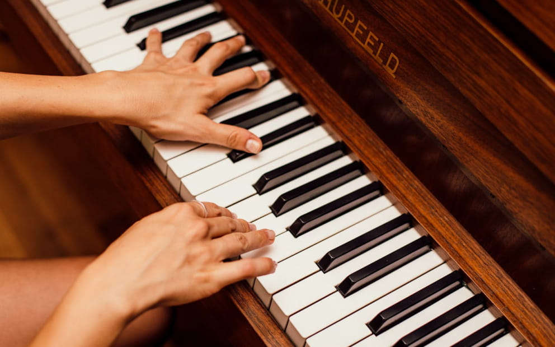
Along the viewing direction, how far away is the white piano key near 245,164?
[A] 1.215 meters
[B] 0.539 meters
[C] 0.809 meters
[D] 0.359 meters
[C]
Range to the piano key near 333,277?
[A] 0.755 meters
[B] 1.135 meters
[A]
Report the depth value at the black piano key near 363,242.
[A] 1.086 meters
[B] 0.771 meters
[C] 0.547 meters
[B]
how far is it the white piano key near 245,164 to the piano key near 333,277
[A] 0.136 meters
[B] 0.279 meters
[A]
